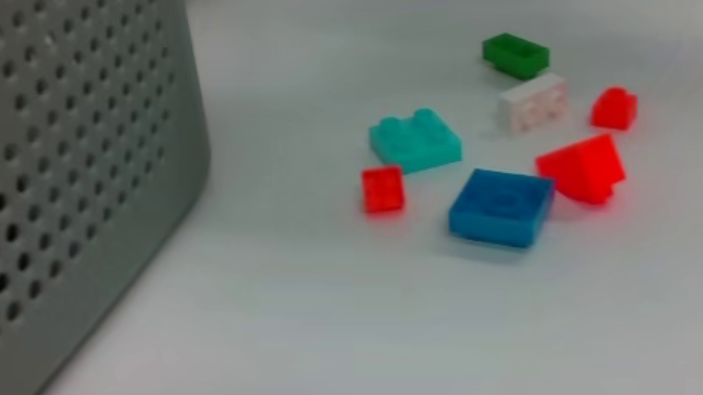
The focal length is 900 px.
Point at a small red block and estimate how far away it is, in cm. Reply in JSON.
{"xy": [381, 182], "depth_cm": 35.1}
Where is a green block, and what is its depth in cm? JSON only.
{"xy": [517, 56], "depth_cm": 43.0}
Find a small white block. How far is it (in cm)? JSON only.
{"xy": [533, 102], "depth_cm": 39.3}
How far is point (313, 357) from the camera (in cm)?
29.0
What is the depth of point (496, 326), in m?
0.29
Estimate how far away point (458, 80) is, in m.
0.44
